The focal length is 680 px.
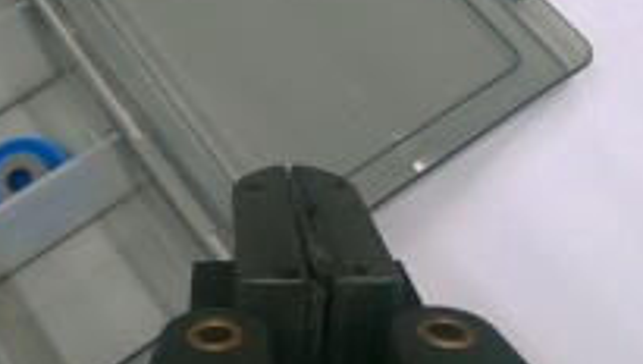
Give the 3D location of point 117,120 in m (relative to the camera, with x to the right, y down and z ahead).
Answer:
(-0.052, -0.015, 0.167)

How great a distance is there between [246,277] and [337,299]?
11 millimetres

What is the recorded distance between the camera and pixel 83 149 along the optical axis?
8.09 inches

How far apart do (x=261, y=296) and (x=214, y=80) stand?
15.1cm

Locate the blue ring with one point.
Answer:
[17, 174]

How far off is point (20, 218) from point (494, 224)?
0.453 ft

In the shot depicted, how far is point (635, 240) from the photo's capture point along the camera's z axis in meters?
0.221

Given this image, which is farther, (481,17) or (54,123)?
(481,17)

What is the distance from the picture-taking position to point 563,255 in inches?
8.51

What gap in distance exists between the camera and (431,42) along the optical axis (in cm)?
23.4

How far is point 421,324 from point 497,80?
0.171 metres

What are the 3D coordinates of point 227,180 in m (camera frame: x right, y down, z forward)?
(-0.030, 0.000, 0.209)

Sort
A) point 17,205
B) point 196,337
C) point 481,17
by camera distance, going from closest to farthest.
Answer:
point 196,337 → point 17,205 → point 481,17

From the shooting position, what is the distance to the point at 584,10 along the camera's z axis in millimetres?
246

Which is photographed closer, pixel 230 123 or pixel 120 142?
pixel 120 142

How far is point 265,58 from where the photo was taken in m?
0.224

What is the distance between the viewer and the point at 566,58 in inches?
9.39

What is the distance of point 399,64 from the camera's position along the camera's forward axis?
23.0 centimetres
